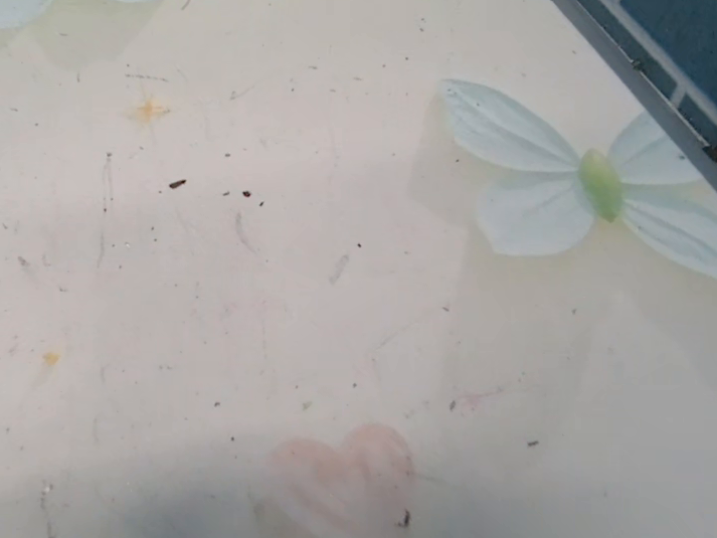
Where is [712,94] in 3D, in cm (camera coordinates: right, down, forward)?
(16.0, -7.7, 35.7)

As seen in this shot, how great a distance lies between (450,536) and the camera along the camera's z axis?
16.9cm

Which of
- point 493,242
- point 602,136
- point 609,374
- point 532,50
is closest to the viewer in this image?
point 609,374

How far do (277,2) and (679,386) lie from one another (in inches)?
8.03

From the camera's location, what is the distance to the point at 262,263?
20.8 centimetres

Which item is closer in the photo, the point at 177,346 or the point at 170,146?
the point at 177,346

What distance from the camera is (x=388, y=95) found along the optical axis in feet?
0.88

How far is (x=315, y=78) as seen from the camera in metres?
0.27

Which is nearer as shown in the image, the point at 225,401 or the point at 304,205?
the point at 225,401

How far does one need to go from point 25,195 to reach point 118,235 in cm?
3.6

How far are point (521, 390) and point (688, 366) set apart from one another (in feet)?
0.17

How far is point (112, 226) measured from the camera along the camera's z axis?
20.6 centimetres

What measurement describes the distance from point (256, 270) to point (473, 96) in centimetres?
11.8

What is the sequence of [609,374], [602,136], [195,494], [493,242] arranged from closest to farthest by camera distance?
[195,494] → [609,374] → [493,242] → [602,136]

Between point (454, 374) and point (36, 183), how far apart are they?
5.67 inches

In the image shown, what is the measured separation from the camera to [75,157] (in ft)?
0.73

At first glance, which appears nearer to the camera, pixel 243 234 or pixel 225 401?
pixel 225 401

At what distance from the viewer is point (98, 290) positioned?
0.19m

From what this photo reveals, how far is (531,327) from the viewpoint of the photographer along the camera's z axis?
21.3 cm

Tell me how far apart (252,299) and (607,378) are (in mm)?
101

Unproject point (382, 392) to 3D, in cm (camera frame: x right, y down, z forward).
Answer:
(0.5, 3.1, 19.0)

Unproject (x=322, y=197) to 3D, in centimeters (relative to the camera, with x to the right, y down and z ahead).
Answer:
(-1.4, -2.2, 22.9)

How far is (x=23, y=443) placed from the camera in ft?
0.52
